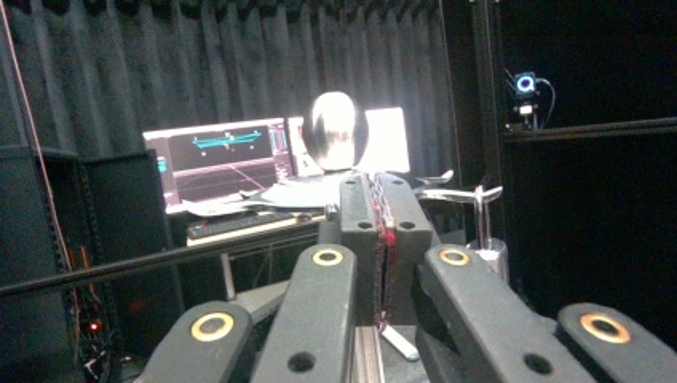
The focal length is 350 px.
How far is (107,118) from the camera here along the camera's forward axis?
1.781 meters

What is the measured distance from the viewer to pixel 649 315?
3.735 feet

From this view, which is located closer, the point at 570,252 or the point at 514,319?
the point at 514,319

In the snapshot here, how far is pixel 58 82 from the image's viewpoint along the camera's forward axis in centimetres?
166.0

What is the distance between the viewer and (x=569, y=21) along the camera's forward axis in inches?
48.87

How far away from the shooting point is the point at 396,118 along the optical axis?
1.881 meters

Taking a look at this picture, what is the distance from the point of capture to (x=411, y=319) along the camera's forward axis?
88mm

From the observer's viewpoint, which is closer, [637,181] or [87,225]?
[637,181]

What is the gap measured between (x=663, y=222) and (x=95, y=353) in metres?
2.173

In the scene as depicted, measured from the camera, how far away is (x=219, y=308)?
61 millimetres

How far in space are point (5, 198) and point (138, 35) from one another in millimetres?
1091

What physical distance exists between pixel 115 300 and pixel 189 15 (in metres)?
1.571

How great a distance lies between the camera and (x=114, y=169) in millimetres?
1542

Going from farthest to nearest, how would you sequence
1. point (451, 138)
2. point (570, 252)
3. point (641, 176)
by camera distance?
point (451, 138)
point (570, 252)
point (641, 176)

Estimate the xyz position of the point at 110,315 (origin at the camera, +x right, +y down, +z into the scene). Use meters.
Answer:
(-1.157, 0.627, 1.748)

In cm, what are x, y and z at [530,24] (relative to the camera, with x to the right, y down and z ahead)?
(75.0, -65.3, 134.1)

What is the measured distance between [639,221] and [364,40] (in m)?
1.776

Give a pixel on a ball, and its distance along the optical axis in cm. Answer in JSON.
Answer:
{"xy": [336, 133], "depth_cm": 15.6}
